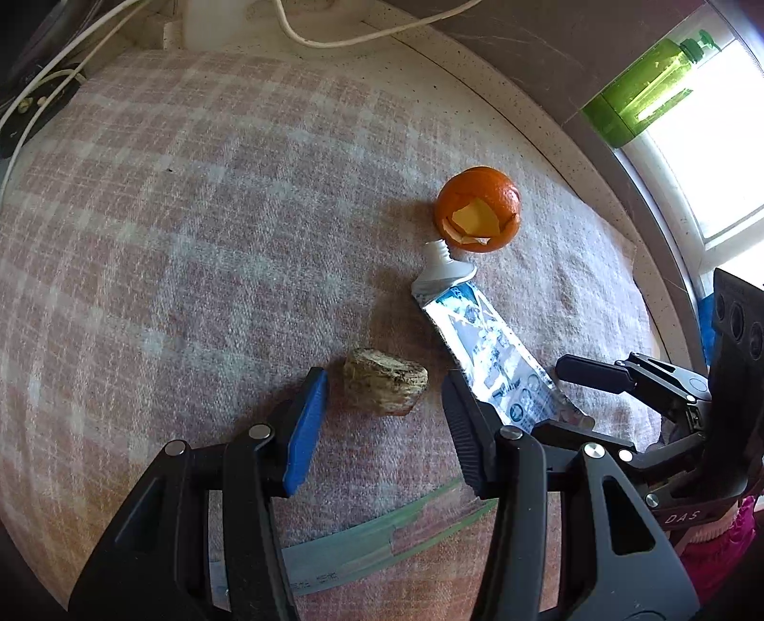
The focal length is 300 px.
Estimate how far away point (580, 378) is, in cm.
15.8
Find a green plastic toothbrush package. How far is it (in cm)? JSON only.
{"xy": [363, 550], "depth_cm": 10.1}
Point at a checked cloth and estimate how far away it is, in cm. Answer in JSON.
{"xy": [167, 239], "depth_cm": 11.4}
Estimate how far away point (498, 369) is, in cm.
15.5
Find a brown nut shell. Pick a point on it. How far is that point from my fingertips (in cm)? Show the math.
Where the fingertips would meet: pixel (382, 379), depth ≈ 13.1 cm
Brown nut shell: pixel (386, 387), depth ≈ 10.6 cm
Ahead = object depth - fingertip depth = 10.6 - 13.1 = -2.5 cm
Right of the fingertips ≈ 0.1 cm
Down from the fingertips ≈ -0.3 cm
Straight-line distance = sqrt(ahead^2 + right^2 + down^2) = sqrt((-2.5)^2 + 0.1^2 + (-0.3)^2) = 2.5 cm
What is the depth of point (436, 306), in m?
0.136
